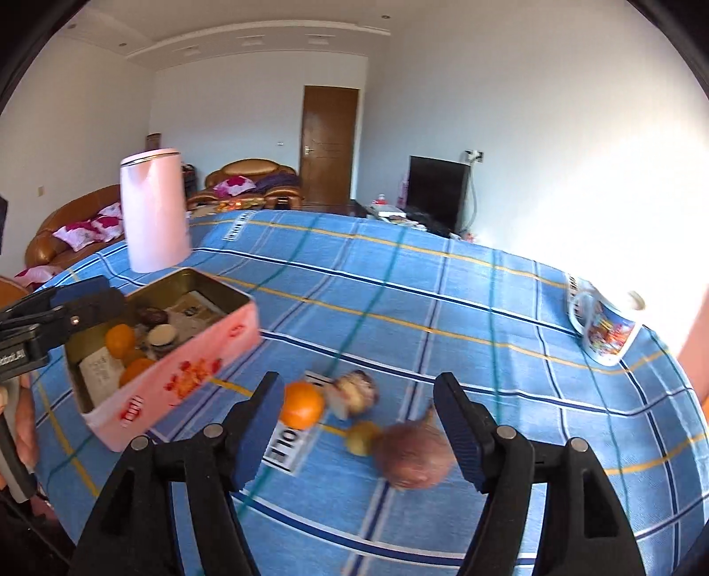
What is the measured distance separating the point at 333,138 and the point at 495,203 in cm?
344.6

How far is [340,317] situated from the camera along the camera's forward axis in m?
0.317

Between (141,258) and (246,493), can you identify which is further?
(141,258)

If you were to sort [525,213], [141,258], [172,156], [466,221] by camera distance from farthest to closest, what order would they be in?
1. [466,221]
2. [525,213]
3. [141,258]
4. [172,156]

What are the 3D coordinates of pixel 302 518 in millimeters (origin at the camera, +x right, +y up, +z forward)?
(-34, -132, 128)

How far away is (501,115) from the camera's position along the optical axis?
112.8 cm

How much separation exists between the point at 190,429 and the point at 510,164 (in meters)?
1.648

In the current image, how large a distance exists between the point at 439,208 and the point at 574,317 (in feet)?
5.035

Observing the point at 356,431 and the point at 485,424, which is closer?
the point at 485,424

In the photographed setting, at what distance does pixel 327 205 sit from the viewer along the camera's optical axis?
14.244ft

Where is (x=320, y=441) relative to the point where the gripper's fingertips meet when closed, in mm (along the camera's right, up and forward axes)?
(-29, -64, 52)

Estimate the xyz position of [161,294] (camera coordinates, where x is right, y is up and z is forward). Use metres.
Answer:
(-0.251, 0.014, 0.281)

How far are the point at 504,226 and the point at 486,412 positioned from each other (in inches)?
60.73

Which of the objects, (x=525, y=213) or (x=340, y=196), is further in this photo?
(x=340, y=196)

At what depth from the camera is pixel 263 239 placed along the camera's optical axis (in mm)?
461

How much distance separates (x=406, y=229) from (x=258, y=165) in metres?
3.781

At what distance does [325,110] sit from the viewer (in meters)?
3.505

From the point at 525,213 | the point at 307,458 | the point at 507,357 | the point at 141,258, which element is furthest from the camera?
the point at 525,213

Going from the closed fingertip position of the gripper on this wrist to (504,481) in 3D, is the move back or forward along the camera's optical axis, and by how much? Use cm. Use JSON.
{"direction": "back", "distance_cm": 7.9}

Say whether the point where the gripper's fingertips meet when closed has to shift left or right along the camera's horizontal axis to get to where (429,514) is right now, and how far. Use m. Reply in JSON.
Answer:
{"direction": "right", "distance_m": 0.045}

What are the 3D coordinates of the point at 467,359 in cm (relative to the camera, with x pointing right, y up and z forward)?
(11.6, -5.7, 26.8)

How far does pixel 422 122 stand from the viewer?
201.2 centimetres

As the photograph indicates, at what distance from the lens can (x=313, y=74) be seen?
3.074m

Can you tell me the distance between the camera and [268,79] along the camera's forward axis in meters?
2.931

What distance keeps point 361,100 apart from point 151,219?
14.865ft

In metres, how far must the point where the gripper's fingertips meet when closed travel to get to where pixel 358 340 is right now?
0.155

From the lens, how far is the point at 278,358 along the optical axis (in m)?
0.250
